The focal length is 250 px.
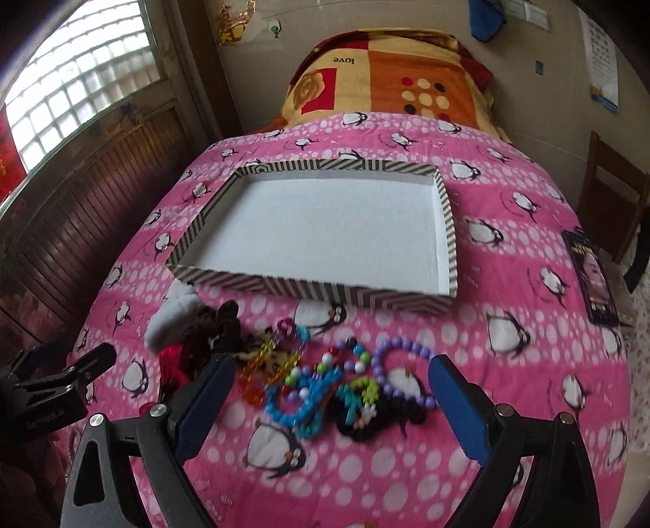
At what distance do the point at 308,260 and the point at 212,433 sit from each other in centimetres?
20.8

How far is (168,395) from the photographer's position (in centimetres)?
17.5

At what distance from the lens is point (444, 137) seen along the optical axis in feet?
1.24

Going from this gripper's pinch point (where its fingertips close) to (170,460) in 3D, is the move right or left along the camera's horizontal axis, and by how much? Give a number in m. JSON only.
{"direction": "left", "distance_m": 0.043}

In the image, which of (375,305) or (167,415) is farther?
(375,305)

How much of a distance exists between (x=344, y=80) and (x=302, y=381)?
62.8 cm

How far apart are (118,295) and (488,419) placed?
46.3 centimetres

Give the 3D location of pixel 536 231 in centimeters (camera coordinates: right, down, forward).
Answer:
(29.7, -8.0, 25.6)

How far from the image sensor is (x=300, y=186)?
370 mm

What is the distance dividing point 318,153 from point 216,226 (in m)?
0.22

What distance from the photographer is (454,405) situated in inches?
3.21

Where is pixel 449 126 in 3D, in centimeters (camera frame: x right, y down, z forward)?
(24.4, -32.3, 38.1)

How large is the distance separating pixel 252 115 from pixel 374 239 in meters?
0.79

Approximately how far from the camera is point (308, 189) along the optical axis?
36.1 centimetres

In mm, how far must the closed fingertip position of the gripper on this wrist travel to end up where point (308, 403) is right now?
68

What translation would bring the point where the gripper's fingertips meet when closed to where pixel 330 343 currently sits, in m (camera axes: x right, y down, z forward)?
(0.001, 0.013, 0.091)

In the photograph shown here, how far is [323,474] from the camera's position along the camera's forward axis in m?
0.15

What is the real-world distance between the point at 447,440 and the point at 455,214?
0.891 ft

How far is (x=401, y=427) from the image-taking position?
0.556 feet

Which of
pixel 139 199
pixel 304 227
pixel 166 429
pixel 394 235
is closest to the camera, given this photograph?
pixel 166 429

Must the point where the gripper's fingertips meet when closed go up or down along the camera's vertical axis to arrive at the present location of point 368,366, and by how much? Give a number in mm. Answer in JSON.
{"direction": "down", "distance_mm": 30}

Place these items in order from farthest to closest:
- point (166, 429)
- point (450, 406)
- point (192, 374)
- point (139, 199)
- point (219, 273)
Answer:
1. point (139, 199)
2. point (219, 273)
3. point (192, 374)
4. point (450, 406)
5. point (166, 429)

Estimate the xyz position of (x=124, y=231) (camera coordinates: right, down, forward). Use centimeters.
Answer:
(-51.7, -14.5, 47.3)

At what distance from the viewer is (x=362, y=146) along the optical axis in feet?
1.29

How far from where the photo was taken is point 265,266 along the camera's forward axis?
0.935 feet

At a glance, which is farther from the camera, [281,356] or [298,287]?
[298,287]

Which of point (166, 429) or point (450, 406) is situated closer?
point (166, 429)
